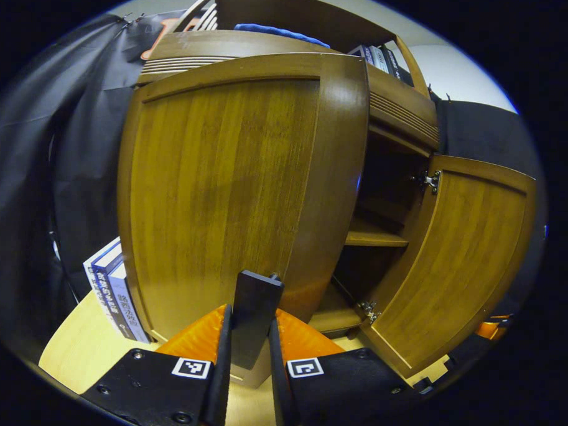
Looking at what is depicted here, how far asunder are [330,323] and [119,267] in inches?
19.29

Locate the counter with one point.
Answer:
[76,359]

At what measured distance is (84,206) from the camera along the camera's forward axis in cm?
36.0

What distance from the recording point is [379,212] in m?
0.452

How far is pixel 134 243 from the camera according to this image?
0.668 ft

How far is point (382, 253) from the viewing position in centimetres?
43.4

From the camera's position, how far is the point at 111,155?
396 millimetres

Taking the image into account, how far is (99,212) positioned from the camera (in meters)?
0.412

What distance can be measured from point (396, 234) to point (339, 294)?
288 mm

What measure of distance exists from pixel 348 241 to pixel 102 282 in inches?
17.14

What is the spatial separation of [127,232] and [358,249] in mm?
542

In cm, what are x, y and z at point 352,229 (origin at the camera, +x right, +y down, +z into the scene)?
(13.6, 3.5, 37.6)

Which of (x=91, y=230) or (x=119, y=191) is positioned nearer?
(x=119, y=191)

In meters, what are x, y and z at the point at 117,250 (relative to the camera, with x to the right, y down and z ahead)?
(-0.325, 0.084, 0.287)

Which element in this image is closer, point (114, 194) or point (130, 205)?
point (130, 205)

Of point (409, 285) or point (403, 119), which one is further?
point (409, 285)

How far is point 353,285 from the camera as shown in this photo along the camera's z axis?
0.518m

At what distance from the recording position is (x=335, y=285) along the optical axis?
1.942 feet
